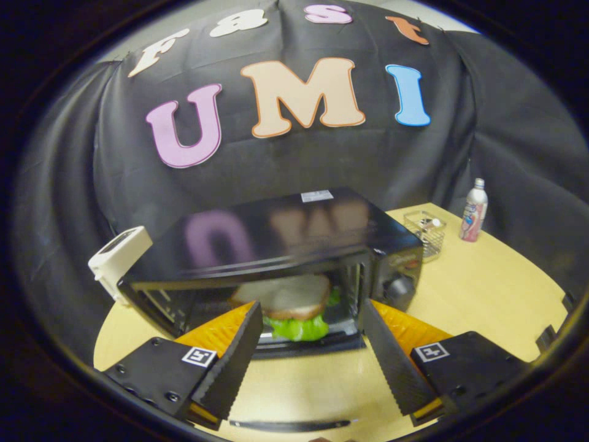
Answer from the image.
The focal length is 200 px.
- distance the small bottle at (473, 218) to the black toaster oven at (278, 236): 53 cm
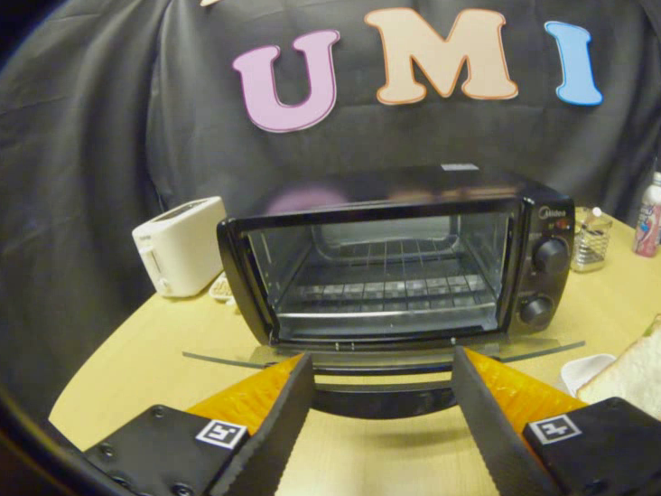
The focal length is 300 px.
- distance point (557, 343) to the white toaster at (179, 246): 62 cm
